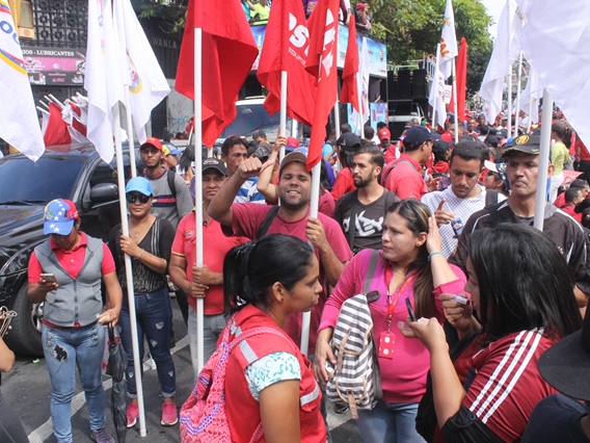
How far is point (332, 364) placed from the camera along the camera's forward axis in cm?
261

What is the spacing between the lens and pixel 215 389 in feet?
6.32

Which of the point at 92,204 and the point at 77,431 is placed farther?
the point at 92,204

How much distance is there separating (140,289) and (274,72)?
1.89 meters

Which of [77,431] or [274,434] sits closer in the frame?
[274,434]

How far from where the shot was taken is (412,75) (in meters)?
27.0

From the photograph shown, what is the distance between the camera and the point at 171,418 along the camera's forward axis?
13.8ft

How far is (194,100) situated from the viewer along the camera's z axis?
340 centimetres

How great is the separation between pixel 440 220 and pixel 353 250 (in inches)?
25.3

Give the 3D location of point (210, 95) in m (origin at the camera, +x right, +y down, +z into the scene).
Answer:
(-0.59, -0.88, 3.81)

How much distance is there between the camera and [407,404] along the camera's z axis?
103 inches

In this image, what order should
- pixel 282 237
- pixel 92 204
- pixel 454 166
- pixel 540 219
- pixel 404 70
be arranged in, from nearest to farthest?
pixel 282 237
pixel 540 219
pixel 454 166
pixel 92 204
pixel 404 70

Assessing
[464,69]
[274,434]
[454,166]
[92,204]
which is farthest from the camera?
[464,69]

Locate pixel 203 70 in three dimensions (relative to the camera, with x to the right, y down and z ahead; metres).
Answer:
(-0.64, -1.05, 3.82)

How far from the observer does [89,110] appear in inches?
162

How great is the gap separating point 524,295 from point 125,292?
3262 mm

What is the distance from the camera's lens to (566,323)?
1719 millimetres

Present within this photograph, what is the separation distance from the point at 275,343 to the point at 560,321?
0.90m

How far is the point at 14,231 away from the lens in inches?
200

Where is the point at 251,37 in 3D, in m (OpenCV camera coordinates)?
(-0.29, -1.24, 3.70)

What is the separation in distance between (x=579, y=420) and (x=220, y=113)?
302 cm

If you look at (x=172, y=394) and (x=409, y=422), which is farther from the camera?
(x=172, y=394)

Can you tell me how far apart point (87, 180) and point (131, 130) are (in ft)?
5.10
